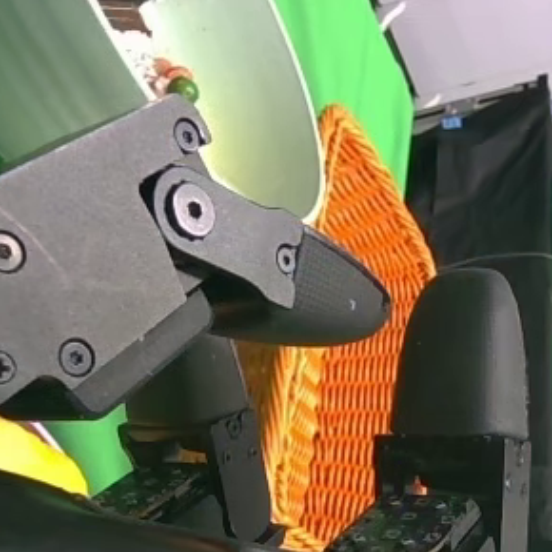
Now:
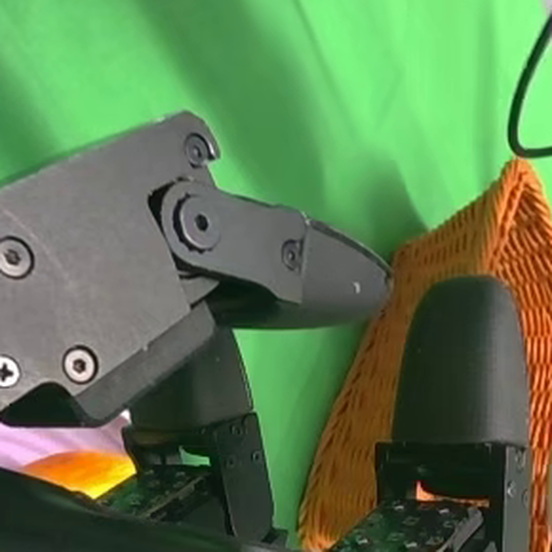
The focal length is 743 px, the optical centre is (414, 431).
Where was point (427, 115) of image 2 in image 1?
hidden
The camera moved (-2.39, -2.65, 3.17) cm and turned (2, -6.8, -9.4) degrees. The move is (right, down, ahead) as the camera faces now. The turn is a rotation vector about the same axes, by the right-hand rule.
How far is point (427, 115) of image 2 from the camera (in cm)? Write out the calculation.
Same point in image 1: hidden, so can't triangulate
Estimated depth ≈ 50.1 cm
